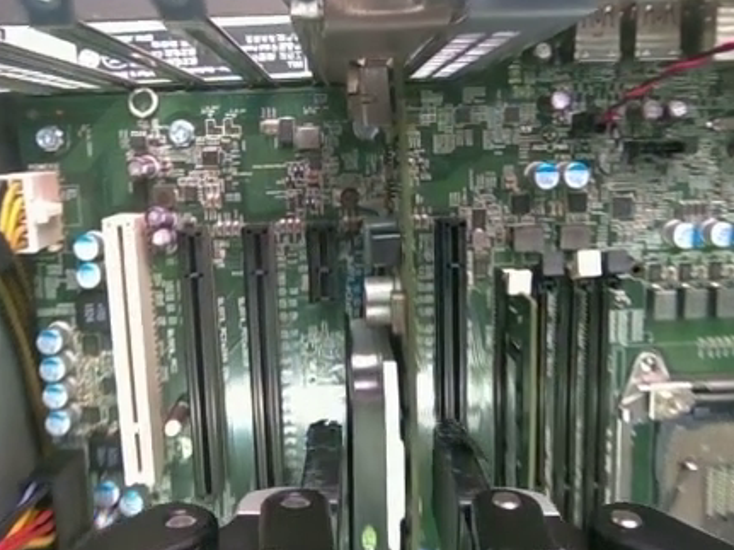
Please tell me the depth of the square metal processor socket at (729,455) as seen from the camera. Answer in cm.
23.4 cm
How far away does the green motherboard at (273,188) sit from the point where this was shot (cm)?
21.3 cm
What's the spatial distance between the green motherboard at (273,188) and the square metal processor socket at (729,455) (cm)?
18.0 cm
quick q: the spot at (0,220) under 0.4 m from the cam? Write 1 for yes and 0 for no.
1
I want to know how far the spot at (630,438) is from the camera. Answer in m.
0.231 m
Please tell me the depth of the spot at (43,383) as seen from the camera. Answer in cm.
21.9 cm
